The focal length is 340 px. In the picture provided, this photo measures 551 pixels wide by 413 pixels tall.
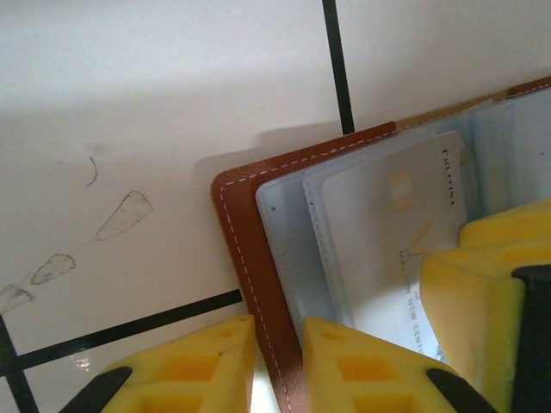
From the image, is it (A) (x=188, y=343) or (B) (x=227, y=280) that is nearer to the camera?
(A) (x=188, y=343)

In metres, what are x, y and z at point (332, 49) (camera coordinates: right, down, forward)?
(0.016, -0.045, 0.095)

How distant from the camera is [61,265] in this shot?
8.3 centimetres

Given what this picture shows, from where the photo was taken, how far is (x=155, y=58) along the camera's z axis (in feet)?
0.271

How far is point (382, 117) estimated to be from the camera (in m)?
0.102

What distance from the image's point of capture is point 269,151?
0.094m

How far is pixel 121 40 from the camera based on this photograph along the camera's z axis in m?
0.080

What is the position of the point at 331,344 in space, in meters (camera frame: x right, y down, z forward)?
(0.012, 0.029, 0.073)

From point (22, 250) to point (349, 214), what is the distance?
0.259 ft

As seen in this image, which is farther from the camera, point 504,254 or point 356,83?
point 356,83

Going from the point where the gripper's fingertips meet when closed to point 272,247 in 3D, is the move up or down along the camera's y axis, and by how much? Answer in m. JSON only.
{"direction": "up", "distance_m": 0.024}

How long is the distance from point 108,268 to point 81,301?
0.010 meters

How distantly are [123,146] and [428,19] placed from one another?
0.314 ft

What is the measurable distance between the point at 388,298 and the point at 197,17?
8.9cm

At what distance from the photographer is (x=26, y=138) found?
0.253 ft

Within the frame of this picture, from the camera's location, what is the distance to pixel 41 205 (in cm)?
8.0

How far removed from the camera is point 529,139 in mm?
103

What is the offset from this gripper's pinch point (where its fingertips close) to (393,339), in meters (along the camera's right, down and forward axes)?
(0.033, 0.003, 0.003)

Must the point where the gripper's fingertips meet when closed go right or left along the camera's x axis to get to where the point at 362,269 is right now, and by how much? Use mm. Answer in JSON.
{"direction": "right", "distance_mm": 22}

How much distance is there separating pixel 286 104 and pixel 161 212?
44 millimetres

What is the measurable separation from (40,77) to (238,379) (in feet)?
0.257

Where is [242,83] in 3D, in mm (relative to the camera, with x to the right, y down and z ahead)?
(-8, -33, 89)

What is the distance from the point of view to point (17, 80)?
0.247 feet

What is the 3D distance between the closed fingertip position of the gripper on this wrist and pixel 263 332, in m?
0.005
